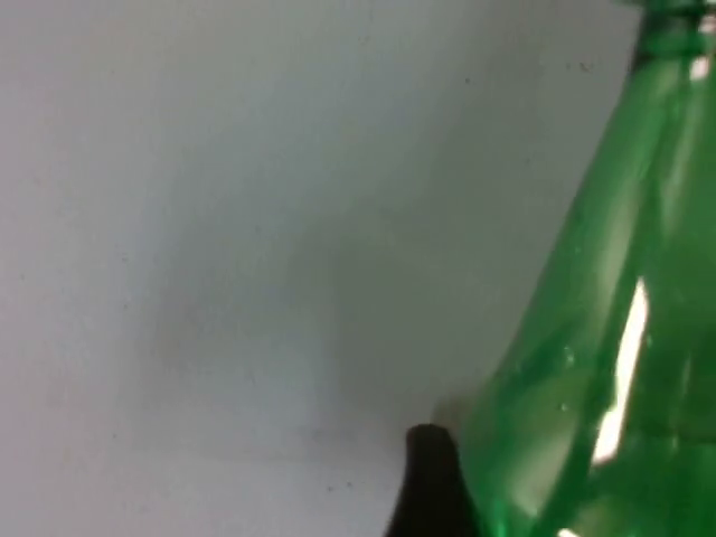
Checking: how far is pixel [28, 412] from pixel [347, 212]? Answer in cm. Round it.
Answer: 7 centimeters
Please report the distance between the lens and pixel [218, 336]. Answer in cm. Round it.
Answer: 12 centimeters
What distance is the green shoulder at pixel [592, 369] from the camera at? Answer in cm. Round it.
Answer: 12 centimeters
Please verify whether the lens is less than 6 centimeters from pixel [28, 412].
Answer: No
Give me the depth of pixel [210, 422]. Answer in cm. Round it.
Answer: 13 centimeters
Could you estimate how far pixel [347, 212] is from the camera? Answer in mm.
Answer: 117 millimeters
